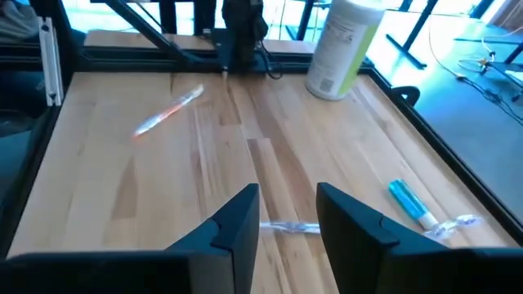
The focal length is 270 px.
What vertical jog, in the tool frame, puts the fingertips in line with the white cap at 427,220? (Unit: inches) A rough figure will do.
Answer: 8 down
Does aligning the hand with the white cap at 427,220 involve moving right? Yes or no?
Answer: yes
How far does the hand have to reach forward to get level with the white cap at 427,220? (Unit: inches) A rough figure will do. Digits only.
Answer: 10
